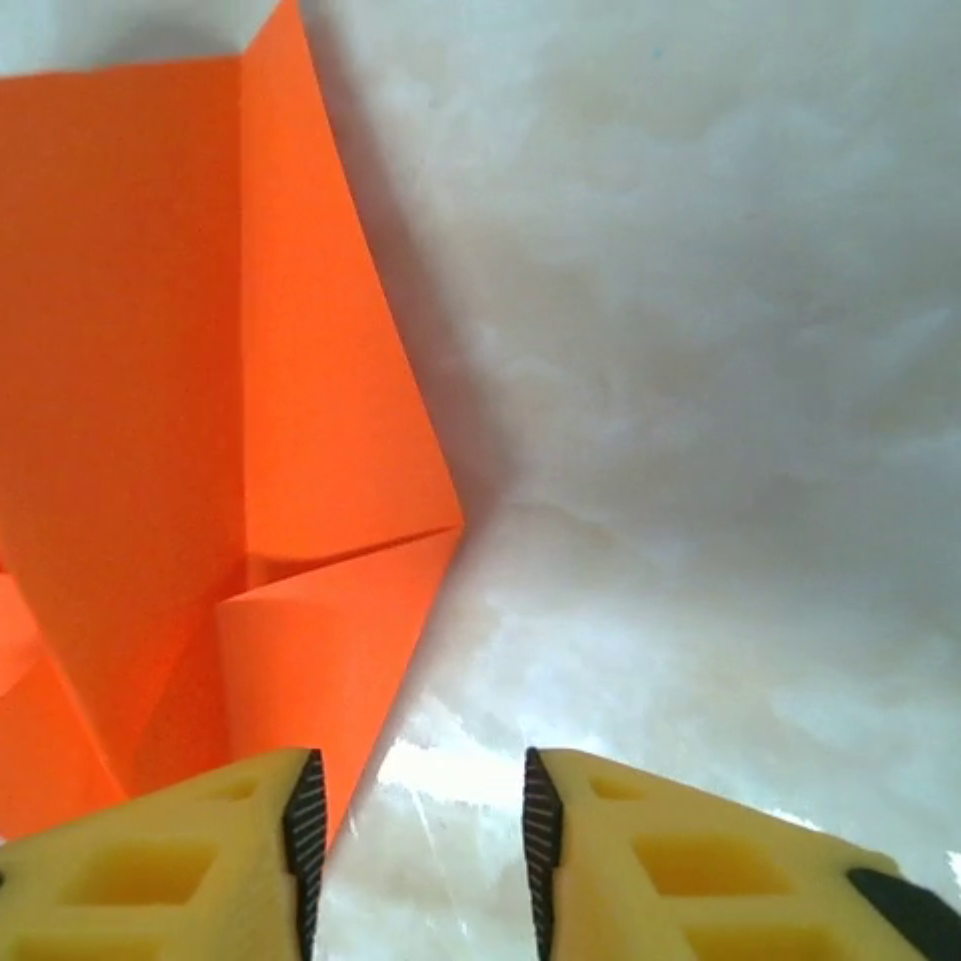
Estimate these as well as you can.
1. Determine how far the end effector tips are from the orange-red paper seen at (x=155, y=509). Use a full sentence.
The orange-red paper seen at (x=155, y=509) lies roughly 7.9 centimeters from the fingertips.
